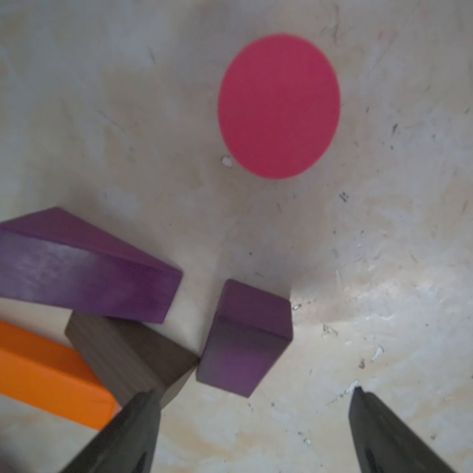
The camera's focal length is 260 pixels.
Q: With x increasing toward the image's left edge, which of the orange bar near [19, 368] or the small purple block near [246, 337] has the larger x?
A: the orange bar
Q: For a person facing the camera, which one is on their right, the small purple block near [246, 337] or the orange bar near [19, 368]?
A: the orange bar
